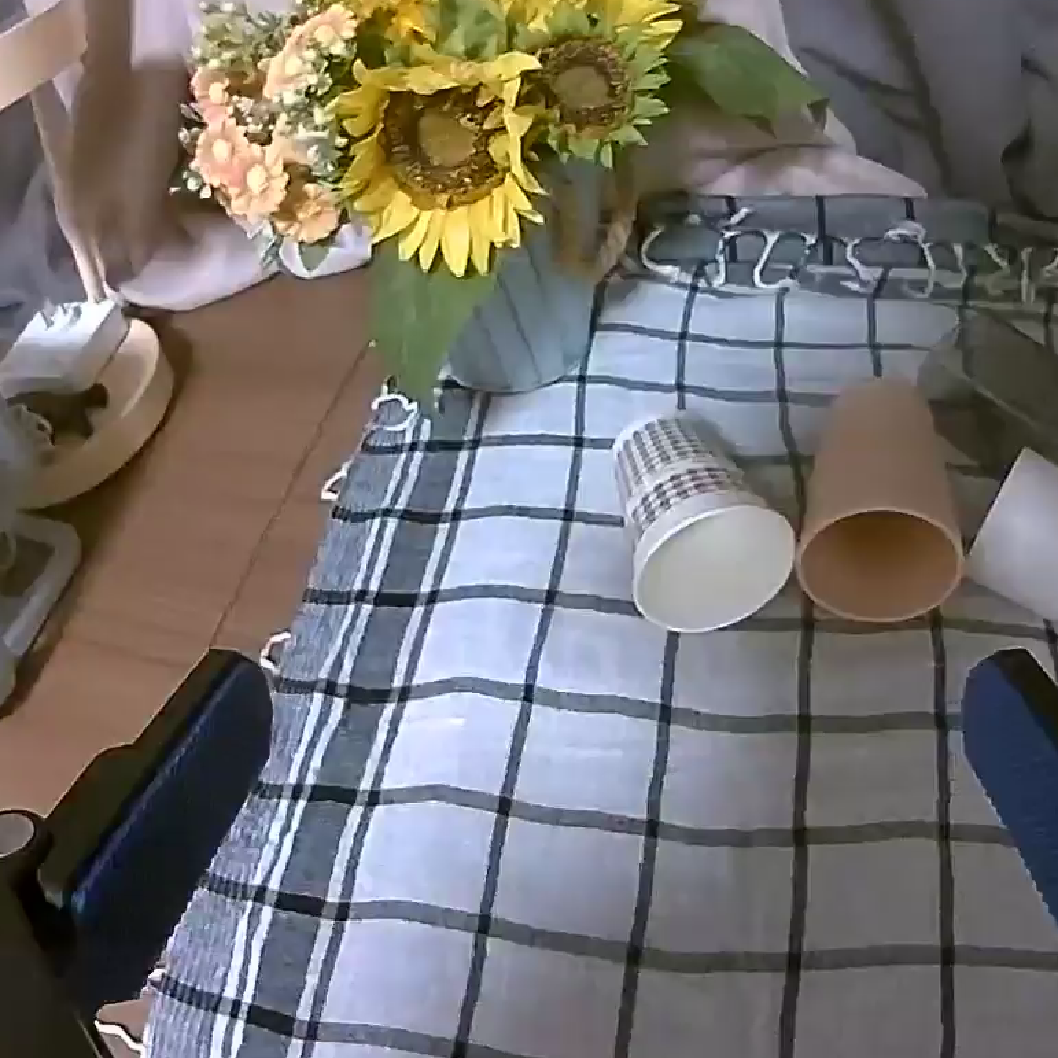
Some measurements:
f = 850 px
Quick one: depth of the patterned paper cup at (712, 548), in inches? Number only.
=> 14.1
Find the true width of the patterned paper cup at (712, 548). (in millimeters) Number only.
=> 63
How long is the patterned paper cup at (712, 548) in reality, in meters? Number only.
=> 0.100
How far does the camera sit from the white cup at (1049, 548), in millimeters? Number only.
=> 334
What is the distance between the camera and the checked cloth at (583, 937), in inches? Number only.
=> 11.0
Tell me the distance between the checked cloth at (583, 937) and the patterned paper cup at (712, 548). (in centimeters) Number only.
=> 17.2
